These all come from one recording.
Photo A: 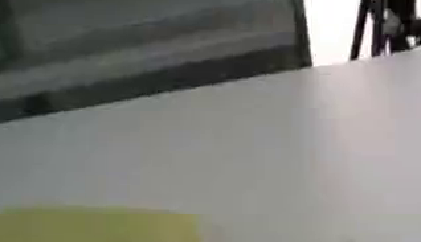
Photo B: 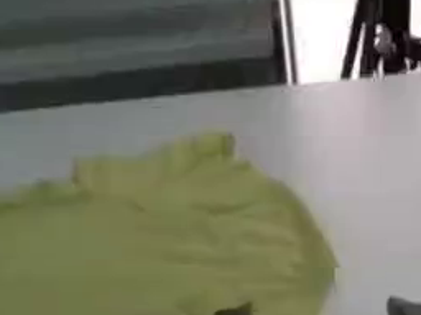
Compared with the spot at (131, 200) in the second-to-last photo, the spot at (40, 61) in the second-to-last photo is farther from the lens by 38 inches.
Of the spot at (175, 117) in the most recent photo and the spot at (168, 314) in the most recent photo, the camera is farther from the spot at (175, 117) in the most recent photo.
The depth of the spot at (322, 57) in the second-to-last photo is 55 inches.
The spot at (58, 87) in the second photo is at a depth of 61 inches.
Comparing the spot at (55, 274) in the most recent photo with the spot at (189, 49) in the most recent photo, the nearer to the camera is the spot at (55, 274) in the most recent photo.
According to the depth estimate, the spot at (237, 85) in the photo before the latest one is 23 inches from the camera.
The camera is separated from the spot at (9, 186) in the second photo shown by 21 inches.
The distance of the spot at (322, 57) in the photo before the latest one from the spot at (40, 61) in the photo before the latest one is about 33 inches.
